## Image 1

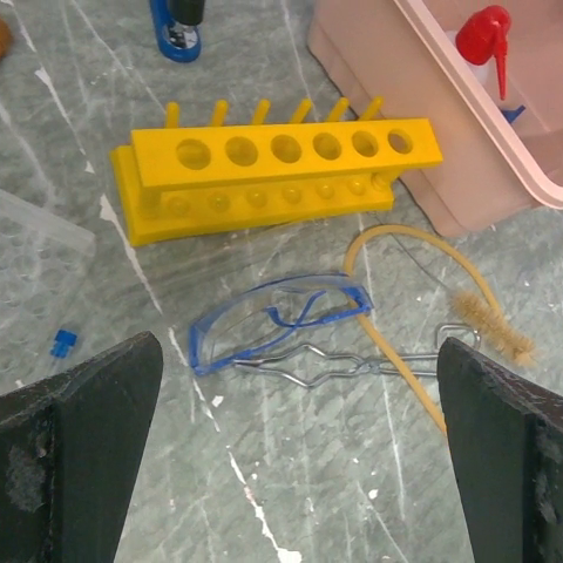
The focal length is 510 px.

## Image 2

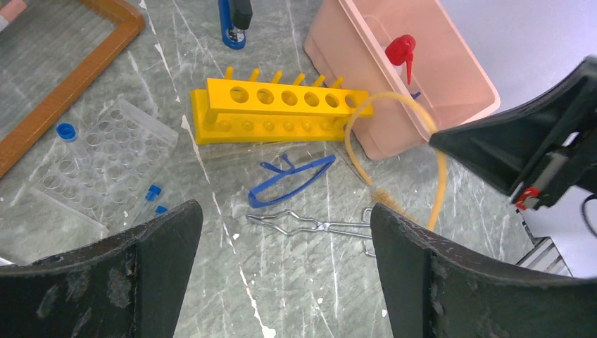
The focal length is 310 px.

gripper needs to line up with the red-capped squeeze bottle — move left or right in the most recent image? right
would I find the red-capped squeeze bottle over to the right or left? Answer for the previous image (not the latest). right
